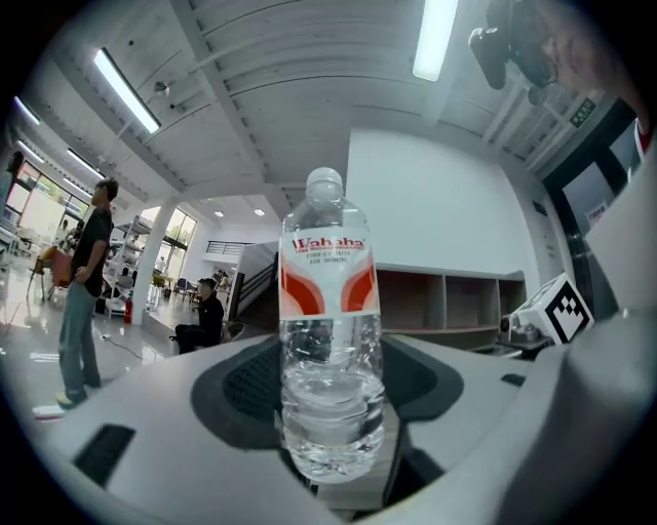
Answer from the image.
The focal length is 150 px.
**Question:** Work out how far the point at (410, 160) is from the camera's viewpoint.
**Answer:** 81.6 cm

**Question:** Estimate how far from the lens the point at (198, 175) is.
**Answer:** 202.8 cm

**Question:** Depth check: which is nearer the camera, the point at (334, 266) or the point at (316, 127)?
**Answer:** the point at (334, 266)

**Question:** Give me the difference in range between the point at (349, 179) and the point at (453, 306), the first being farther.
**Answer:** 21.6 cm

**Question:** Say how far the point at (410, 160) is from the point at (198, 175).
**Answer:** 321.7 cm

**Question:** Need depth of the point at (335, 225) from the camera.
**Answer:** 9.3 cm

